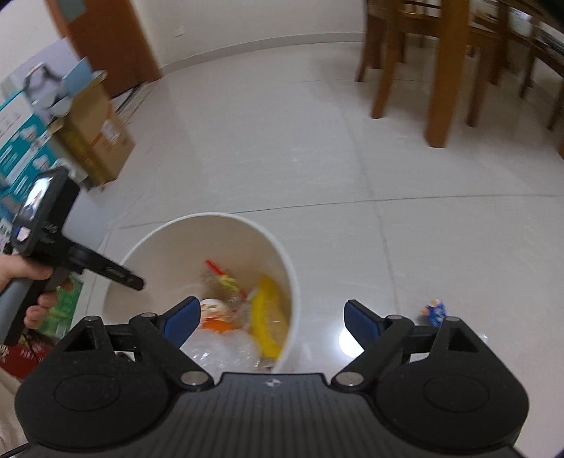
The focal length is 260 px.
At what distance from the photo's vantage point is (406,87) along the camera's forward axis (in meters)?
0.909

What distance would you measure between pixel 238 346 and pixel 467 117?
1.105m

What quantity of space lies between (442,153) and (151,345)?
0.880 metres

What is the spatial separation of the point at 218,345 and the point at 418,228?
509mm

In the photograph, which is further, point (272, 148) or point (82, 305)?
point (272, 148)

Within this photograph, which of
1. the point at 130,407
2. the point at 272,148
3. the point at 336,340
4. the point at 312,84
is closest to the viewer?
the point at 130,407

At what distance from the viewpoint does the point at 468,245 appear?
0.503m

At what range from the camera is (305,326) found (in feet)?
1.627

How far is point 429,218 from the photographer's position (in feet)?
1.838

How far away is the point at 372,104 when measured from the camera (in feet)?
2.811

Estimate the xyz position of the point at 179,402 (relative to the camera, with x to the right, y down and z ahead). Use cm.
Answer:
(-2.1, 3.5, 4.8)

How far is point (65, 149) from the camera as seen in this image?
0.717 metres

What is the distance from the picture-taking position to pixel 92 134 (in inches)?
29.35

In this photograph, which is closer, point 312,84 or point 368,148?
point 368,148

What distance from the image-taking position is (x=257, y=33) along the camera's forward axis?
54.91 inches

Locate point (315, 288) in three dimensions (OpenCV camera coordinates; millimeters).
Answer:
(86, 89, 533)

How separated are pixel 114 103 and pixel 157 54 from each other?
1.639 feet

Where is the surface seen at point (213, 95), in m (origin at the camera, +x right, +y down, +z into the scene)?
(-0.292, -0.728, 1.113)

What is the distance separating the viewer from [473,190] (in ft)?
1.893

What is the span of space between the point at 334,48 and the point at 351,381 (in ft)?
5.896

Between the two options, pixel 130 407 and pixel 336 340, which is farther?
pixel 336 340

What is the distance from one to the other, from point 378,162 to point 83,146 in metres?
1.011

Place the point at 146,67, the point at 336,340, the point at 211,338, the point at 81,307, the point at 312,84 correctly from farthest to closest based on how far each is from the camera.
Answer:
1. the point at 146,67
2. the point at 312,84
3. the point at 81,307
4. the point at 336,340
5. the point at 211,338
